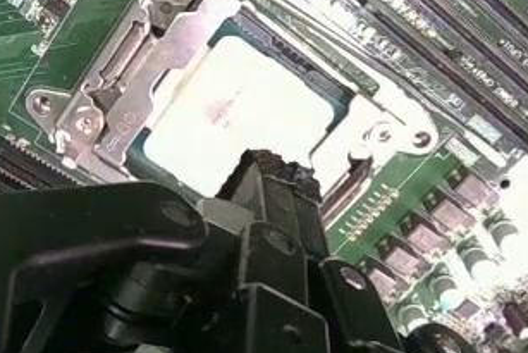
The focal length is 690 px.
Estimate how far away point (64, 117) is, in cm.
18.9
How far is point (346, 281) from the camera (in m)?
0.12
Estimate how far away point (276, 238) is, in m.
0.12
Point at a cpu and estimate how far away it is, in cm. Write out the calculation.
Location: (226, 100)
Opposite edges: (192, 186), (281, 64)
Size in pixels = √((281 − 192)² + (186 − 64)²) = 151 px
Physical size ≈ 4.3 cm
Depth = focal length × physical size / size in pixels = 690 × 4.3 / 151 = 19.6 cm
